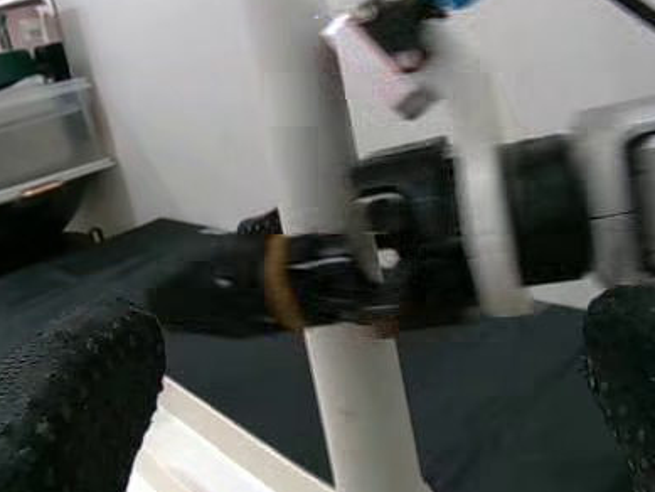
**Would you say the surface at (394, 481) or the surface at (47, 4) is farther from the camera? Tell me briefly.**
Farther: the surface at (47, 4)

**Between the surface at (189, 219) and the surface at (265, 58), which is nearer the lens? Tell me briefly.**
The surface at (265, 58), by the look of it.

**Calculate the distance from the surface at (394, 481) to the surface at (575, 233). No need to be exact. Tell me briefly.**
About 13 cm, straight-line.

